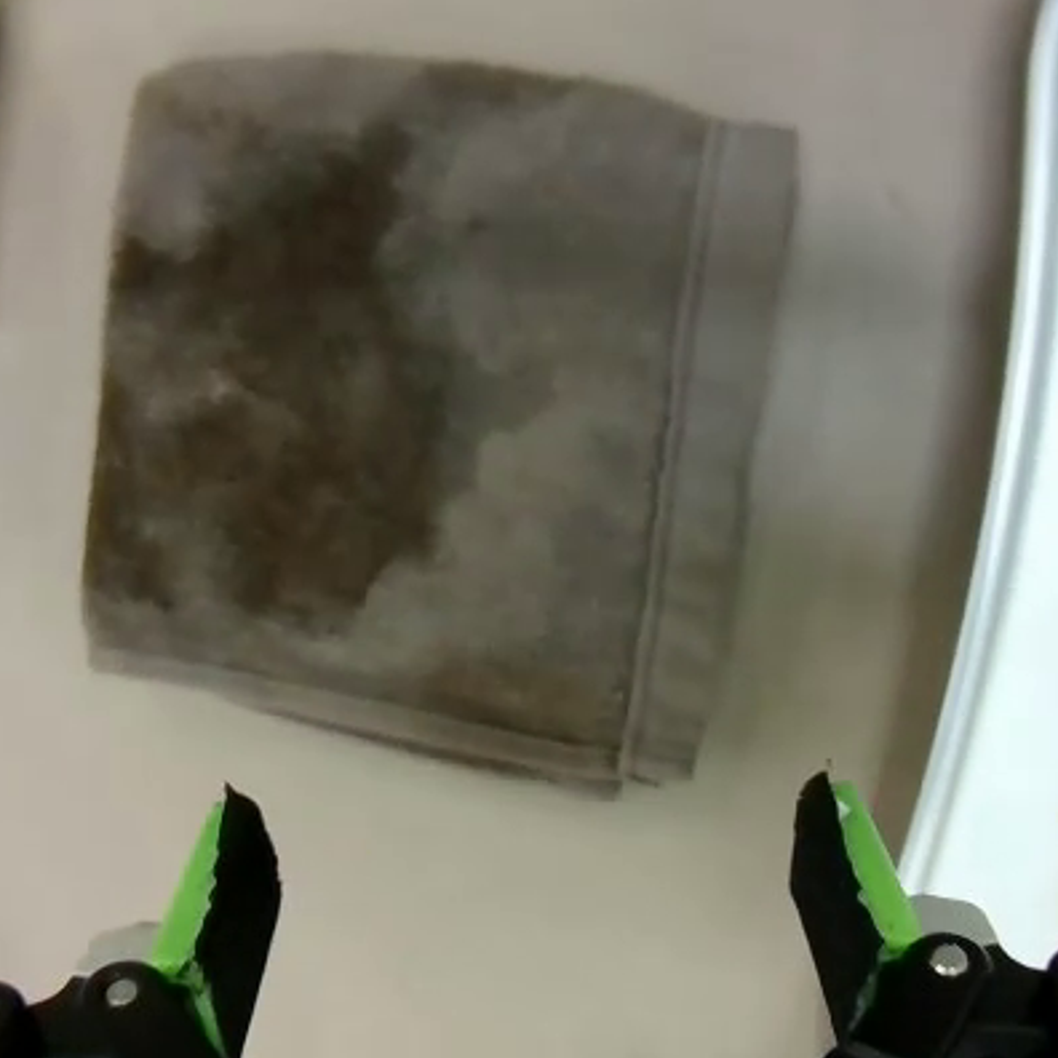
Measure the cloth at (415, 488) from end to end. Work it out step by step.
True size ≈ 16.6 cm
Opposite edges: (380, 736), (476, 64)
Size in the image = √((476 - 380)² + (736 - 64)²) = 679 px
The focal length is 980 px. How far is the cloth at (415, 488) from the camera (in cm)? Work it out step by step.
Depth = focal length × true size / size in the image = 980 × 16.6 / 679 = 24.0 cm
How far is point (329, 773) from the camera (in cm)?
26.4
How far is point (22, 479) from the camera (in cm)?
27.0
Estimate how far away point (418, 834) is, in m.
0.26
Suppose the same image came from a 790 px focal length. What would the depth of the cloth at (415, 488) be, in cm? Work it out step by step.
Depth = focal length × true size / size in the image = 790 × 16.6 / 679 = 19.3 cm
